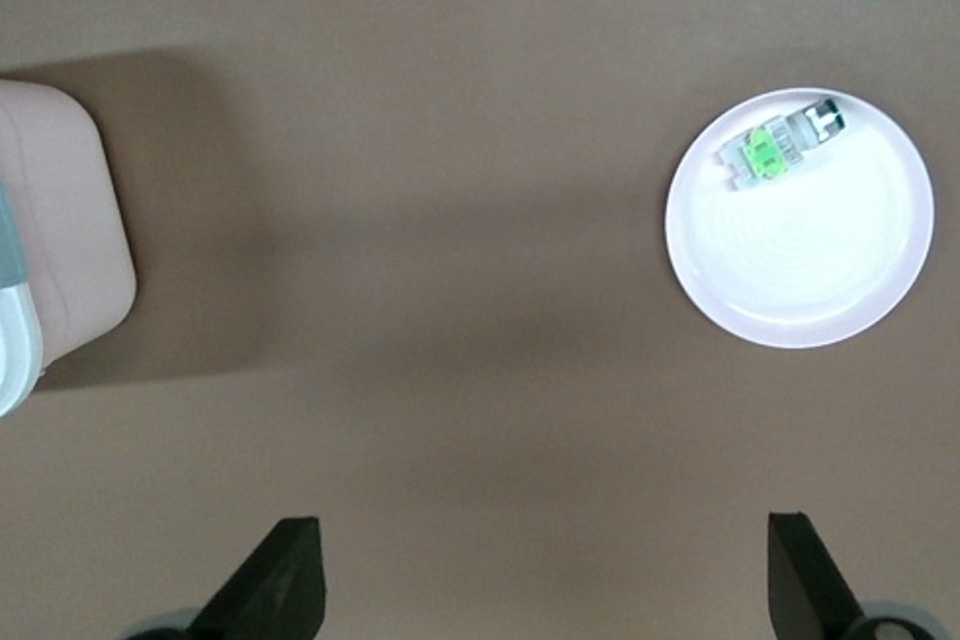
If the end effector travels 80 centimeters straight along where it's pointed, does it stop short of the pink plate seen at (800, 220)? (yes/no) no
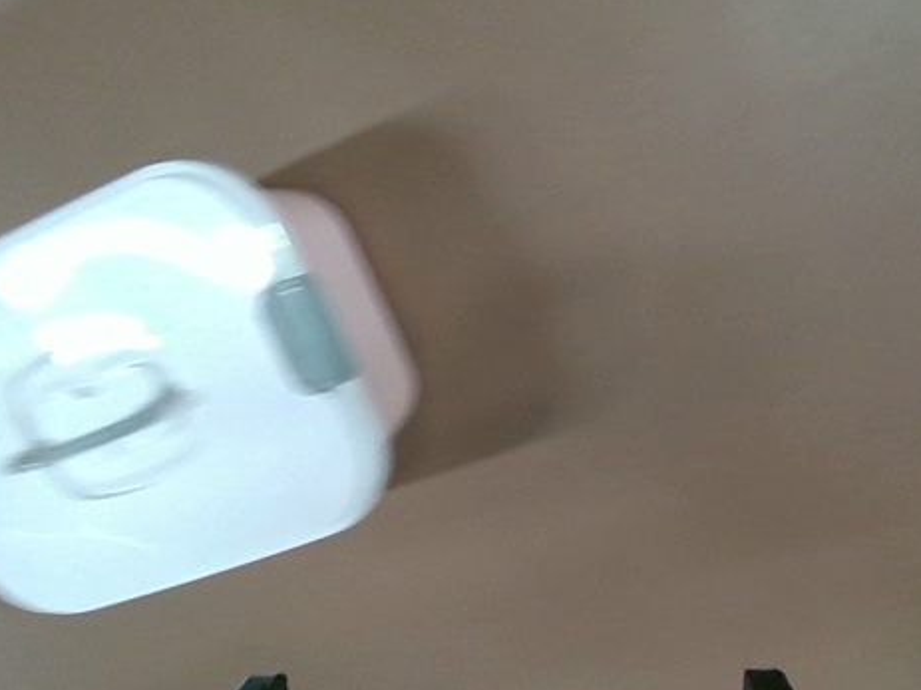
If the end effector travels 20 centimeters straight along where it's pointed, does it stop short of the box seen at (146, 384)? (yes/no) yes
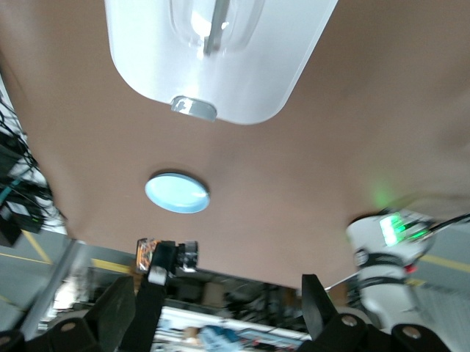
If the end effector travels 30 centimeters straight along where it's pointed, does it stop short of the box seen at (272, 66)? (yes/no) no
